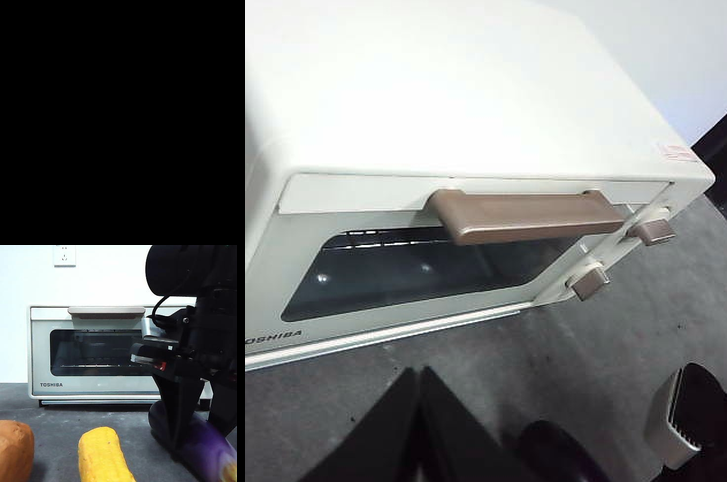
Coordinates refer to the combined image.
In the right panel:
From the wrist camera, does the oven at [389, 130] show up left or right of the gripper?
left

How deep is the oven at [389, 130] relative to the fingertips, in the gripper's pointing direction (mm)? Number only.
132

